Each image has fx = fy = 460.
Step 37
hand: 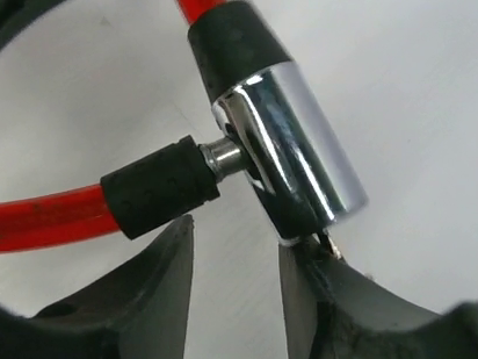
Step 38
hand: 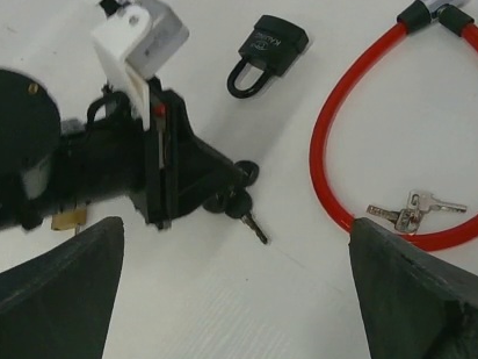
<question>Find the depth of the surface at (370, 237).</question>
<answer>approximately 0.126 m</answer>
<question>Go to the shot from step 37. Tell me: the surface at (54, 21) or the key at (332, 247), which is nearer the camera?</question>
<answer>the key at (332, 247)</answer>
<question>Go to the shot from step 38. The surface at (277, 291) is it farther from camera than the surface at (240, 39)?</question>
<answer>no</answer>
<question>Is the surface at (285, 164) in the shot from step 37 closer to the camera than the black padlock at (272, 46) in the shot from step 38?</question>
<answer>yes</answer>
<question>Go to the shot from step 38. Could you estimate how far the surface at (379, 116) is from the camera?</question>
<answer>approximately 0.389 m</answer>
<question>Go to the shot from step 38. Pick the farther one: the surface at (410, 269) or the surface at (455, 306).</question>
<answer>the surface at (410, 269)</answer>
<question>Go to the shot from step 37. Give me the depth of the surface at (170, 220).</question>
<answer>approximately 0.111 m</answer>
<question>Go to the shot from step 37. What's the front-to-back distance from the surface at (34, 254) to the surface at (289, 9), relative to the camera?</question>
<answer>approximately 0.063 m</answer>
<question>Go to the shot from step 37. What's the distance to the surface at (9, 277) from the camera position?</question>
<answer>approximately 0.208 m</answer>
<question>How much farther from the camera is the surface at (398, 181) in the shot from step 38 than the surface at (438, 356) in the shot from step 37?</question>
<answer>0.317 m</answer>
